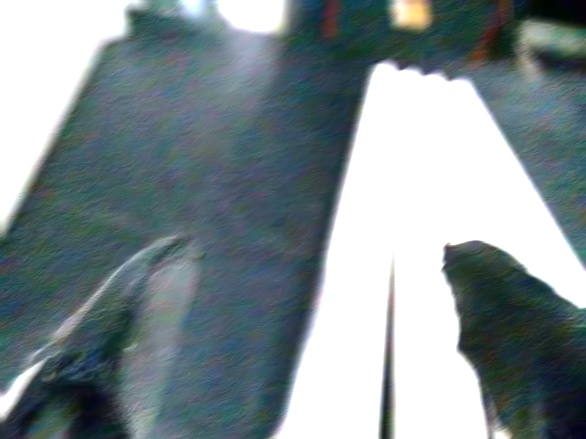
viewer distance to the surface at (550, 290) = 3 inches
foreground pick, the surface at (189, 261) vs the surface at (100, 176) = The surface at (189, 261)
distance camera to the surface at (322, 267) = 11 inches
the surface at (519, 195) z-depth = 12 inches
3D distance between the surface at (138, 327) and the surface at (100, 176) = 12 inches
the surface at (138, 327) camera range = 3 inches
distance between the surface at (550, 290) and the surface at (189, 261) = 3 inches
